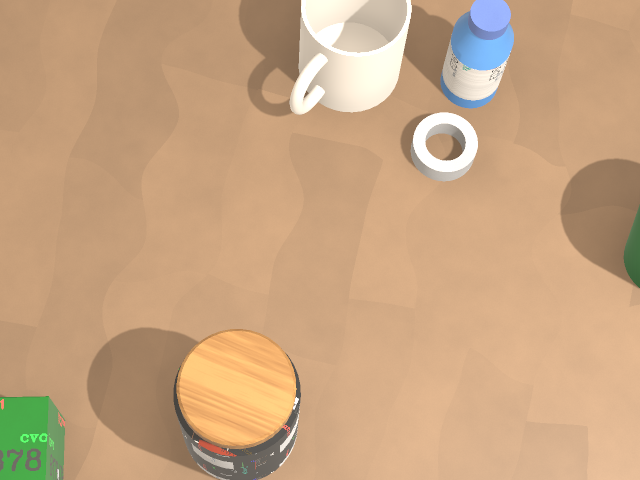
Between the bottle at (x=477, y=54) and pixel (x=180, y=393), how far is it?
The distance is about 34.6 cm.
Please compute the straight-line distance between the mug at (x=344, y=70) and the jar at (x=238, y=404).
Somewhere around 28.6 cm.
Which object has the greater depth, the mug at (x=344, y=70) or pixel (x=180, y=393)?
Farther: the mug at (x=344, y=70)
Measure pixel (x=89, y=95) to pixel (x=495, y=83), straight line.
They're about 32.4 cm apart.
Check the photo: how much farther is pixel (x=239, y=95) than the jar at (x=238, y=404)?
Just about 21.7 cm.
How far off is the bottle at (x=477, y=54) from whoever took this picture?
Close to 99.7 cm.
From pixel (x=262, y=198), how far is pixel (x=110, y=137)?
Looks like 13.1 cm.
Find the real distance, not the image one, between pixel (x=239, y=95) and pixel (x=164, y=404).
About 25.9 cm.
